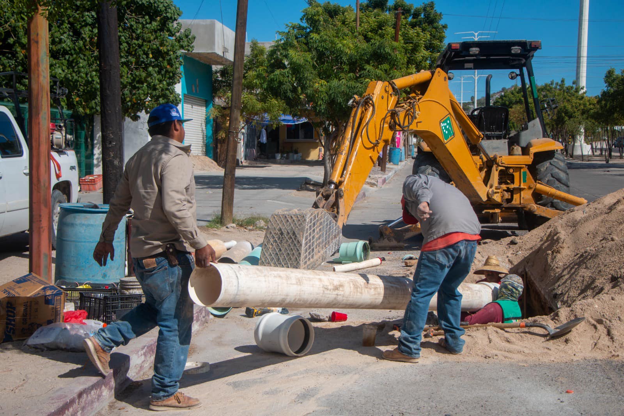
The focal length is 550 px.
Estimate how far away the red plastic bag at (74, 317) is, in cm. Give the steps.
Endpoints: (63, 315), (86, 316)
Physical size ≈ 19.3 cm
Size in pixels = √((86 − 63)² + (316 − 315)²) = 23 px
Depth = focal length × physical size ÷ size in pixels = 550 × 19.3 ÷ 23 = 461.5 cm
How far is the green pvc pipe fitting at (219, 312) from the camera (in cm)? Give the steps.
Endpoints: (207, 307), (232, 307)
Physical size ≈ 25.8 cm
Size in pixels = 232 − 207 = 25 px
Depth = focal length × physical size ÷ size in pixels = 550 × 25.8 ÷ 25 = 567.6 cm
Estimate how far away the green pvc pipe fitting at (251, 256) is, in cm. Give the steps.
Endpoints: (240, 264), (260, 245)
Physical size ≈ 35.1 cm
Size in pixels = √((260 − 240)² + (264 − 245)²) = 28 px
Depth = focal length × physical size ÷ size in pixels = 550 × 35.1 ÷ 28 = 689.5 cm
